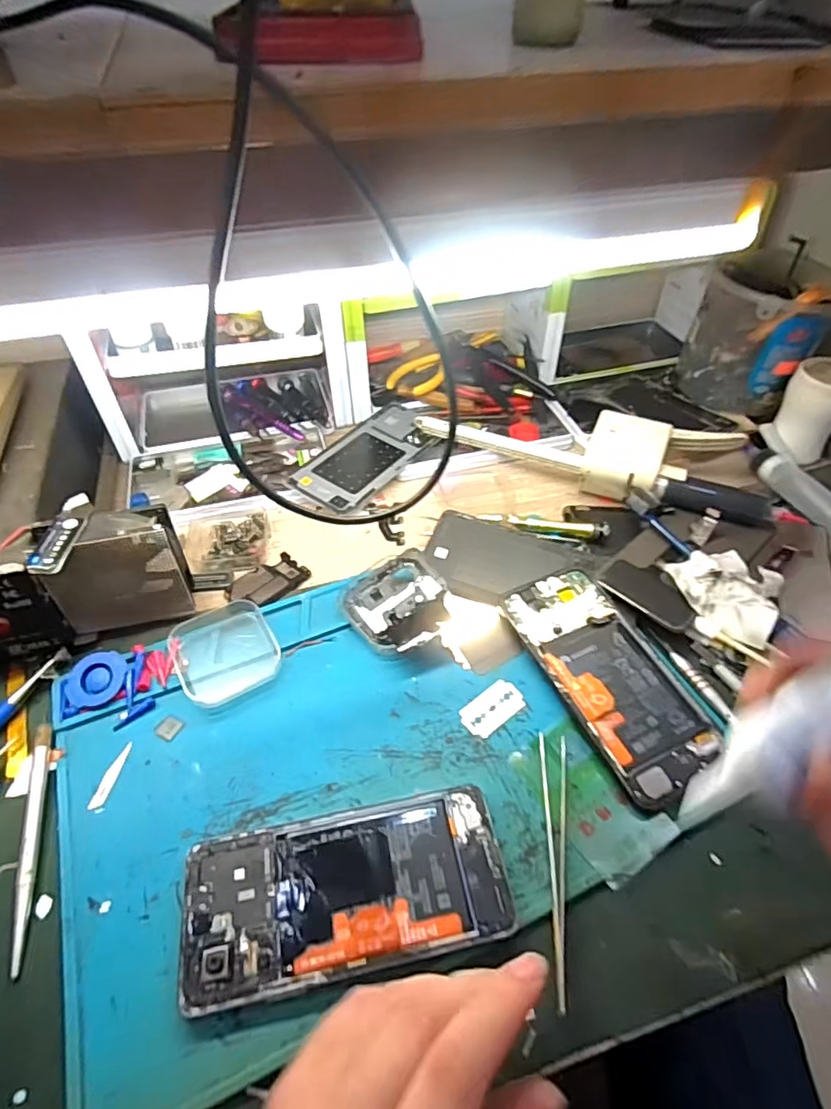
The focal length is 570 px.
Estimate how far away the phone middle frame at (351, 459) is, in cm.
52.8
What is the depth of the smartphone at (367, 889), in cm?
29.3
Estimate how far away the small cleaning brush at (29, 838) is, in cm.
31.2
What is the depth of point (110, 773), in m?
0.335
